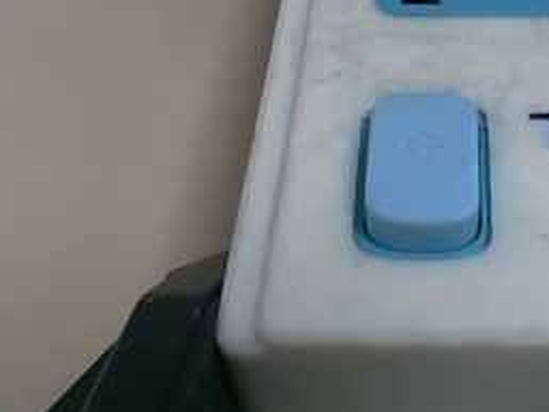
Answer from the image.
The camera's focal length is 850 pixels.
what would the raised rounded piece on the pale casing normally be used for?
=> It looks like a button or switch, which is normally pressed to operate a device.
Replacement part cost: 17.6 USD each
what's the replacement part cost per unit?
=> The replacement part costs 17.6 USD each.
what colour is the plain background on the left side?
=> The plain background on the left is beige.
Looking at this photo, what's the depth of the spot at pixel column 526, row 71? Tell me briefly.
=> About 3.5 in from the camera.
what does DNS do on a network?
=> DNS translates domain names into IP addresses.
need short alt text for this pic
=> Close-up of the corner of a white casing with a raised light blue rounded piece, and a dark object at the lower left.
